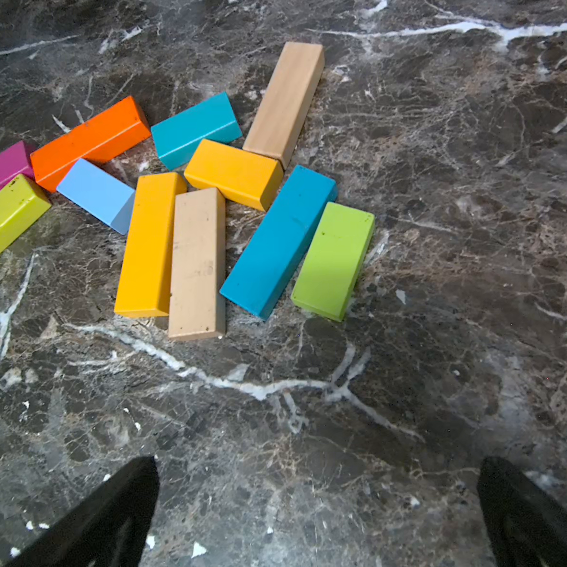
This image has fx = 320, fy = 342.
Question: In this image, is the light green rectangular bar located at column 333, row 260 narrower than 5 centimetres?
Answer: Yes

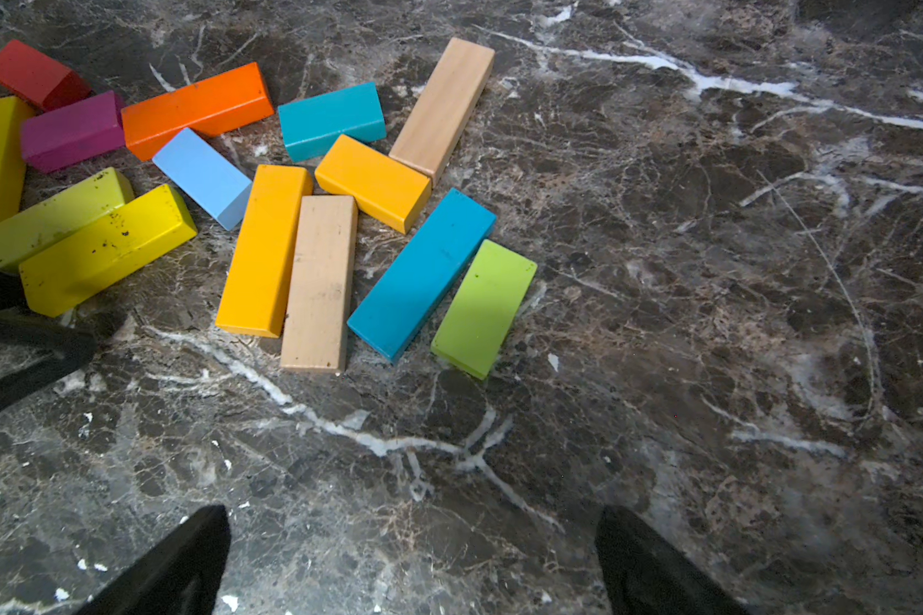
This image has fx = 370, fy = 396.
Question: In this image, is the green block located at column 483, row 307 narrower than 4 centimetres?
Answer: Yes

